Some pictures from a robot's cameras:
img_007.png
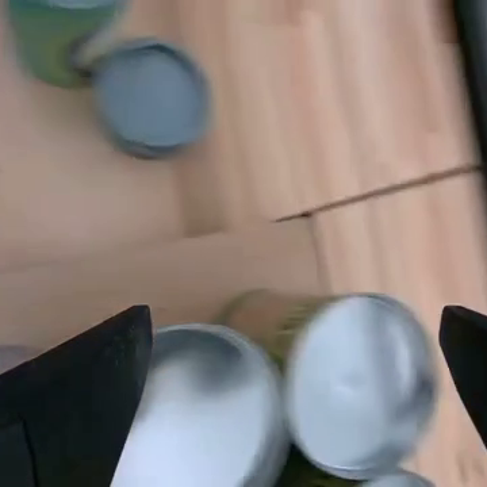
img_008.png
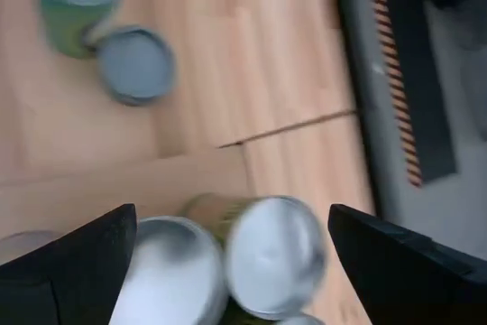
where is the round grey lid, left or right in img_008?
left
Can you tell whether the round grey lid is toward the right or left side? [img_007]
left
